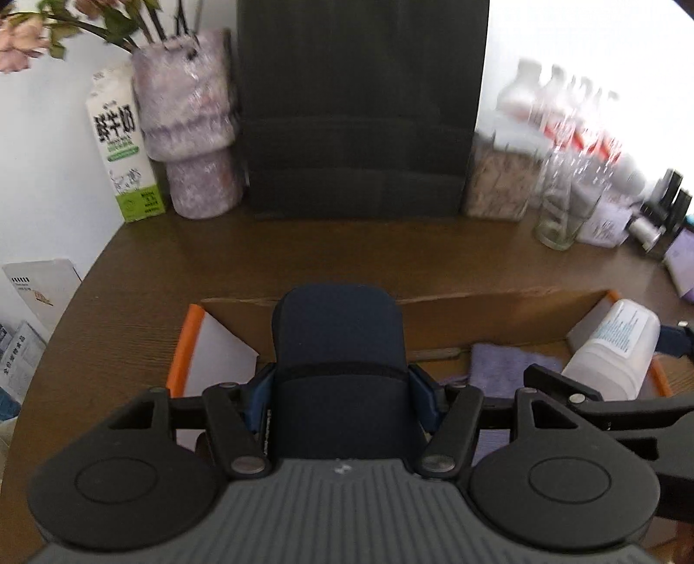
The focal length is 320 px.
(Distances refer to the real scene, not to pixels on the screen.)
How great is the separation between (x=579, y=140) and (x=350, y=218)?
372 millimetres

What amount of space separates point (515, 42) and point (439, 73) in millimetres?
194

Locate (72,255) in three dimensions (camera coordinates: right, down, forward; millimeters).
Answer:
(-662, -84, 581)

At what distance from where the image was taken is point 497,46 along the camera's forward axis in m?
0.315

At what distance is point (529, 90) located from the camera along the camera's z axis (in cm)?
34.6

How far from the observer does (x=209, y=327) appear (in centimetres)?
20.4

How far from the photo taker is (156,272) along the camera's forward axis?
0.329 m

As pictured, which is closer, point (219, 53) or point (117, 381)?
point (117, 381)

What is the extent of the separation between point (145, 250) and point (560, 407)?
0.436 meters

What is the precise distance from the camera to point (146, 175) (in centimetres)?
36.8

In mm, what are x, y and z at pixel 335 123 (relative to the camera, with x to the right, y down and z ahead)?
(-10, -179, 316)

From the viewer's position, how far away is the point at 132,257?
0.350m

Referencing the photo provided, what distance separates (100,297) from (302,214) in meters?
0.270

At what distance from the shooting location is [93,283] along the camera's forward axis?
31.7 centimetres

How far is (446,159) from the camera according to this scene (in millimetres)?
334

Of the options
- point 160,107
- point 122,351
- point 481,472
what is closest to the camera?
point 481,472

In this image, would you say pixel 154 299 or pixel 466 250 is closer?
pixel 154 299

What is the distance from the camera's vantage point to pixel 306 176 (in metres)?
0.359

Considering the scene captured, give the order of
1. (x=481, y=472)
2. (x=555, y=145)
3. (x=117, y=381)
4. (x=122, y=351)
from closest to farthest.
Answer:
(x=481, y=472) < (x=117, y=381) < (x=122, y=351) < (x=555, y=145)

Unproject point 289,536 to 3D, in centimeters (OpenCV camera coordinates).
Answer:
(-0.9, 3.9, 4.0)

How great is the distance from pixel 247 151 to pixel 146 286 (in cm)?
19.2

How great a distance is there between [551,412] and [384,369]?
0.070 metres
